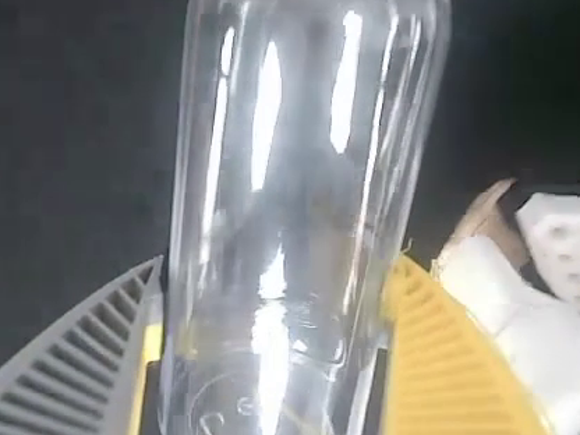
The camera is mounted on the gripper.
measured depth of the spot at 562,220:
8.2 inches
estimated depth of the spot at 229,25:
4.5 inches
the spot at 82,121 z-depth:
8.3 inches
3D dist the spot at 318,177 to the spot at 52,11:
4.9 inches
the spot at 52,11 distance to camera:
7.8 inches
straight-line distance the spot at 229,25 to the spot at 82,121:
4.5 inches
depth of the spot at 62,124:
8.3 inches
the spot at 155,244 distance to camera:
9.0 inches
